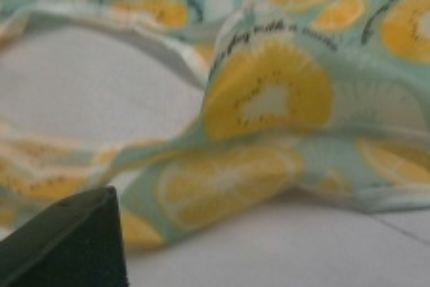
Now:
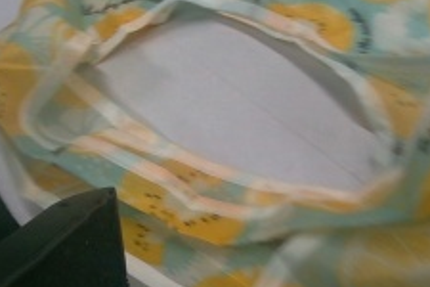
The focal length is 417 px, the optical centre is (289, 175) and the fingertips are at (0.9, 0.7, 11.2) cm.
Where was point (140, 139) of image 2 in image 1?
out of view
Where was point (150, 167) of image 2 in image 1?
out of view
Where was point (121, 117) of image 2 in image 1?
out of view
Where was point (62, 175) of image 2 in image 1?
out of view
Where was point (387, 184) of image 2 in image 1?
[193, 117]
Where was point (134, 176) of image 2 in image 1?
out of view
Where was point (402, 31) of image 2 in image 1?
[228, 7]
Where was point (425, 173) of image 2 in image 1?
[208, 94]
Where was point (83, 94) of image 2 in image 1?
out of view
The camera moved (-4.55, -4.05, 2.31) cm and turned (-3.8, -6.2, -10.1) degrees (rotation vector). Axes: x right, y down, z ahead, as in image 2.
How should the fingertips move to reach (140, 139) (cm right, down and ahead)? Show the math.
Match in image 1: out of view, so can't triangulate
Depth by eye ≈ 17.8 cm
Right of the camera = (x − centre x) × depth / focal length = (140 − 289) × 17.8 / 417 = -6.4 cm
Down from the camera = (y − centre y) × depth / focal length = (139 − 175) × 17.8 / 417 = -1.5 cm
From the fingertips = (right, down, depth) − fingertips = (-6.4, -1.5, 17.8) − (0.9, 0.7, 11.2) = (-7.3, -2.2, 6.6) cm
Would the fingertips close on that exact spot? no
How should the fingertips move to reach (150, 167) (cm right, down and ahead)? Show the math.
Match in image 1: out of view, so can't triangulate
Depth by eye ≈ 15.8 cm
Right of the camera = (x − centre x) × depth / focal length = (150 − 289) × 15.8 / 417 = -5.3 cm
Down from the camera = (y − centre y) × depth / focal length = (167 − 175) × 15.8 / 417 = -0.3 cm
From the fingertips = (right, down, depth) − fingertips = (-5.3, -0.3, 15.8) − (0.9, 0.7, 11.2) = (-6.2, -1.0, 4.6) cm
Would the fingertips close on that exact spot? no
